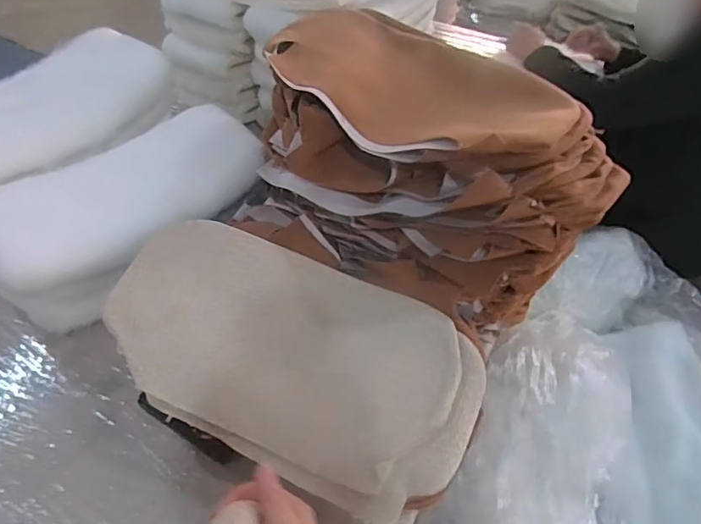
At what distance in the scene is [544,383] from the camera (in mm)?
729

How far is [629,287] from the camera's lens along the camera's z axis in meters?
1.129

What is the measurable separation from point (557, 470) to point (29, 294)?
2.588 ft

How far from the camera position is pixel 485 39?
1593 mm

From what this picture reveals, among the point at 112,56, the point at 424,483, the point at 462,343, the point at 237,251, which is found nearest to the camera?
the point at 424,483

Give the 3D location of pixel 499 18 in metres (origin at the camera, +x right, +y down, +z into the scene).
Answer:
(0.674, -1.106, 2.353)

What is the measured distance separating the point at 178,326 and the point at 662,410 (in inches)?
35.28

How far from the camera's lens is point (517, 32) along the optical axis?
1.359m

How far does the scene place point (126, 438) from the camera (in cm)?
66.3

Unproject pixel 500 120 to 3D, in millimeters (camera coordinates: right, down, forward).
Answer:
(193, -182, 669)

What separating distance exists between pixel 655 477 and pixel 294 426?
27.50 inches

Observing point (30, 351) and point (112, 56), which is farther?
point (112, 56)

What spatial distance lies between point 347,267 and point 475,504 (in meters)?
0.395

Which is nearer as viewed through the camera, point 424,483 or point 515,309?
point 424,483

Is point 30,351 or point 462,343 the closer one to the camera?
point 462,343

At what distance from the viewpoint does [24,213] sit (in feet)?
2.385

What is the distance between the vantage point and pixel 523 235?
64.7 cm

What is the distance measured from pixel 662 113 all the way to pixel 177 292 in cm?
113.5

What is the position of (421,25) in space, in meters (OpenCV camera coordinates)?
(0.162, -0.542, 1.183)

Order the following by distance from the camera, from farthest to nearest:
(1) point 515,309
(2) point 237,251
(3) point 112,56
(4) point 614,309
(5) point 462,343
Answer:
1. (4) point 614,309
2. (3) point 112,56
3. (1) point 515,309
4. (2) point 237,251
5. (5) point 462,343

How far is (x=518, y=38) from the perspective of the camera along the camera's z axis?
135.1cm

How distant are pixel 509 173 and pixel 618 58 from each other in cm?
100.2

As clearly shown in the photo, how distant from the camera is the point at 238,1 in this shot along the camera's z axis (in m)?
0.973
